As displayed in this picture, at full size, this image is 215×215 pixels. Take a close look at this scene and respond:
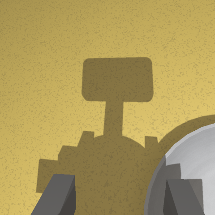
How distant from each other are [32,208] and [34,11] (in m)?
0.319

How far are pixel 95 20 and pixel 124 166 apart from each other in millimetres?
226

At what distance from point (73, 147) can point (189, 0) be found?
259 millimetres

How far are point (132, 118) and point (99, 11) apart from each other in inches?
7.48

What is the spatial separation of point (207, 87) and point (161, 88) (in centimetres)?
5.3

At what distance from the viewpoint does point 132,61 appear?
26.3cm

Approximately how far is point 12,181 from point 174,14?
304 mm

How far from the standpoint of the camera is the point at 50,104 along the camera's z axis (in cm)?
27.3

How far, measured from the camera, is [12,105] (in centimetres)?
29.0

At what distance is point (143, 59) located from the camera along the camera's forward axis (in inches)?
10.22

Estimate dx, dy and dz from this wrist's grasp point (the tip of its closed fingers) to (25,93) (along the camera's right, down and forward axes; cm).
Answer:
(-12.5, -6.6, 18.5)

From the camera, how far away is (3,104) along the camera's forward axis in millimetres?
296

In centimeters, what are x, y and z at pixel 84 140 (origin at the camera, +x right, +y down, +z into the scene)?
(-2.7, 4.0, 23.9)

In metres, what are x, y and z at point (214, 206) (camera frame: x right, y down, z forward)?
(0.098, 0.090, 0.174)

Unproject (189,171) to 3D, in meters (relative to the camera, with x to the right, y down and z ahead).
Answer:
(0.078, 0.061, 0.183)

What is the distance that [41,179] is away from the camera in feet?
0.771

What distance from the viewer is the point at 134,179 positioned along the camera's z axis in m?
0.206

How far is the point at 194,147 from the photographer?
17.8 cm

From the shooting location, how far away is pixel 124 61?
0.874ft
